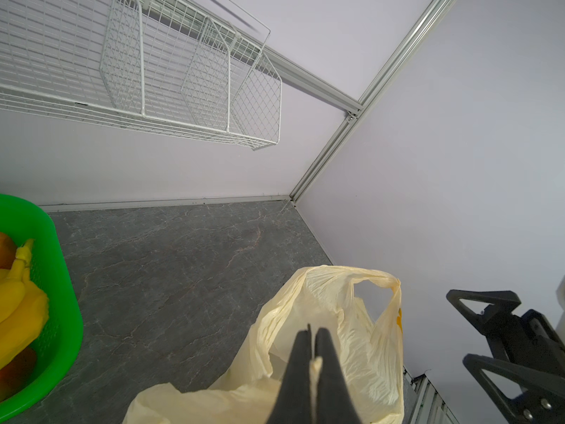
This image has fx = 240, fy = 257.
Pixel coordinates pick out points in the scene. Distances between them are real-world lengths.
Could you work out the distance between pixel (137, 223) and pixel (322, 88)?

0.523 m or so.

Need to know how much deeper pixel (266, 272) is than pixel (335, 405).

Estimated 0.584 m.

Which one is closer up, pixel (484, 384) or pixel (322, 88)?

I'd say pixel (484, 384).

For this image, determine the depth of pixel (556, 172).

Pixel (556, 172) sits about 0.485 m away.

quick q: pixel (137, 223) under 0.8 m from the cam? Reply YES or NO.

YES.

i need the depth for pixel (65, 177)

About 0.475 m from the camera.

